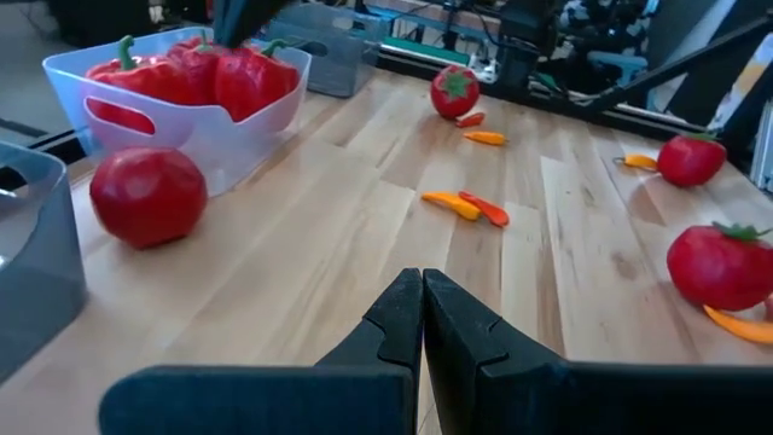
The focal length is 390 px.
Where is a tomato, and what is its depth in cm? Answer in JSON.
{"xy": [149, 186], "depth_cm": 23.4}
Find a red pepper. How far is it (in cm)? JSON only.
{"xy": [256, 79], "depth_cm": 34.7}
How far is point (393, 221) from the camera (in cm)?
33.4
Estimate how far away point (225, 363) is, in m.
0.212
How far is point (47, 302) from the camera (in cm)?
18.8
